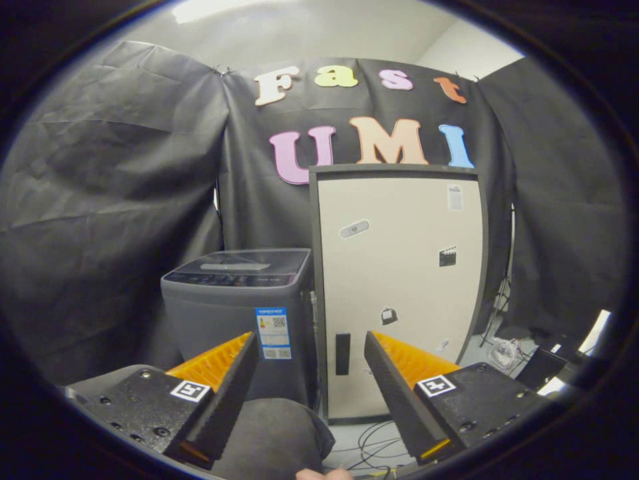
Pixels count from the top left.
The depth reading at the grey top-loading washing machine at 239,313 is 0.36 meters.
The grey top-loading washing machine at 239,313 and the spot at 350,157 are 0.62 meters apart.
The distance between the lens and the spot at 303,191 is 0.78 meters.
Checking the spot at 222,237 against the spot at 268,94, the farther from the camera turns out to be the spot at 222,237.
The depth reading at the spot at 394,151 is 0.65 meters.
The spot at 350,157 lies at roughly 0.68 meters from the camera.
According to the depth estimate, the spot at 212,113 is 0.70 meters from the camera.
